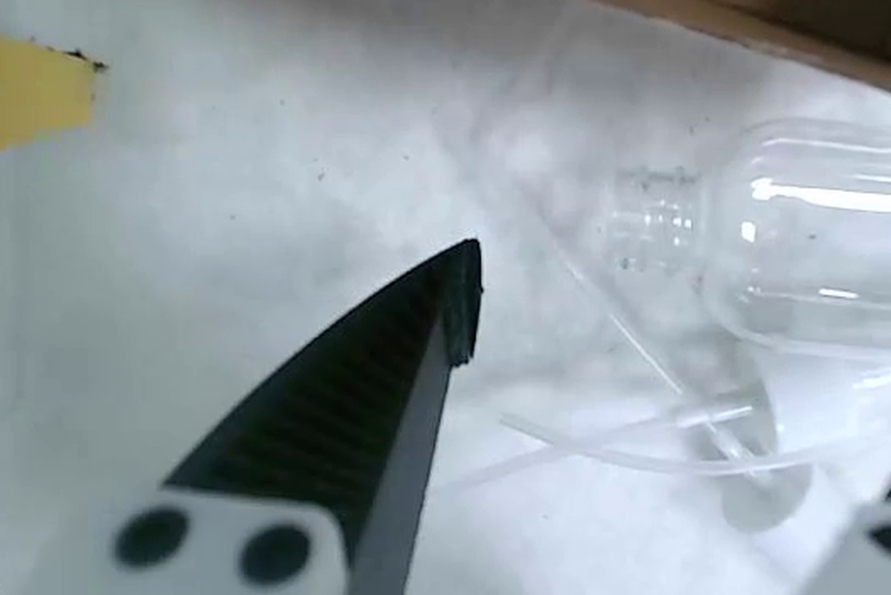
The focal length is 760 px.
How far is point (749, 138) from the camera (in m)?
0.156
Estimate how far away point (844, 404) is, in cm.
17.0
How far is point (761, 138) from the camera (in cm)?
15.6
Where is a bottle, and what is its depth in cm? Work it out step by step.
Pixel: (839, 239)
Edge pixels: (831, 355), (845, 125)
Span in the image = √((845 - 831)² + (355 - 125)²) = 230 px
True span ≈ 5.0 cm
Distance = focal length × true span / span in the image = 760 × 5.0 / 230 = 16.5 cm
